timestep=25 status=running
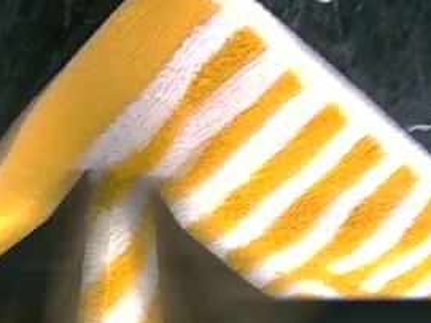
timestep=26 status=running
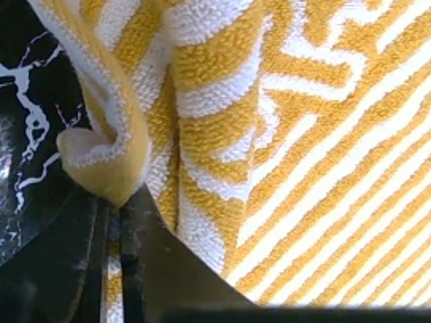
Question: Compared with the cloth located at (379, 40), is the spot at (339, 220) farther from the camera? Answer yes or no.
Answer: Yes

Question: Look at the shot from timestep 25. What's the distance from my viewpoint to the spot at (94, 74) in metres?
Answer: 0.13 m

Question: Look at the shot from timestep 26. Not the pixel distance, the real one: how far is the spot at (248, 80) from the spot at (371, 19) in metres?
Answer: 0.06 m

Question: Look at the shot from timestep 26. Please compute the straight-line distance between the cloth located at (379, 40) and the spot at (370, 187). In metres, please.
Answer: 0.06 m

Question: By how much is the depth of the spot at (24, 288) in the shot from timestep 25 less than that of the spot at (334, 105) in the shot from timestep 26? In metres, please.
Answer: 0.12 m

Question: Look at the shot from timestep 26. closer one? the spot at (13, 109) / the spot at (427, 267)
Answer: The spot at (13, 109)

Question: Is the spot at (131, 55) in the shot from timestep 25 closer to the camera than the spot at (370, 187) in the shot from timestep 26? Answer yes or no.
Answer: Yes

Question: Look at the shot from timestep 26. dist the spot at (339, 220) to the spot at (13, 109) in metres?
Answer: 0.14 m

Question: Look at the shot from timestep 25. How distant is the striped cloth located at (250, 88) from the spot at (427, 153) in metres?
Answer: 0.06 m

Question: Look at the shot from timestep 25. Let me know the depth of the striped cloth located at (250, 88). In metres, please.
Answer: 0.14 m

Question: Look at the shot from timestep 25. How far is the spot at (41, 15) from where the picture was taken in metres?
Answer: 0.12 m

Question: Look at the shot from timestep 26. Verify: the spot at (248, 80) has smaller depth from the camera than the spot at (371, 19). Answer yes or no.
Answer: Yes

